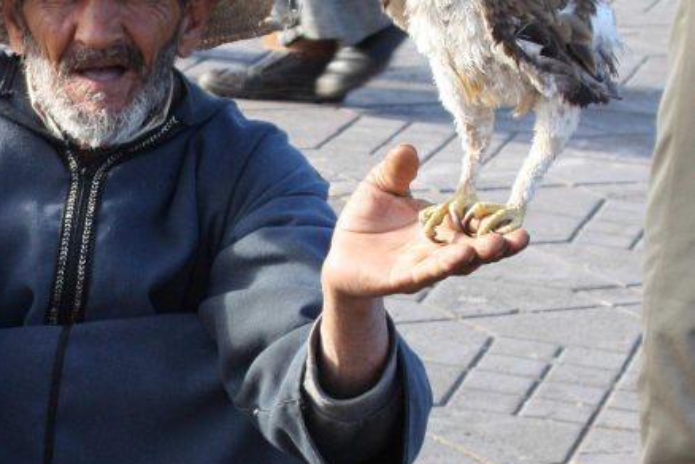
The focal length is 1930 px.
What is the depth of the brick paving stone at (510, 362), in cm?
467.6
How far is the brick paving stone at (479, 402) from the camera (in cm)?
445.7
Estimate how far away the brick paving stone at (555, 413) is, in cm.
443.8
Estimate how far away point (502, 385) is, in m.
4.562
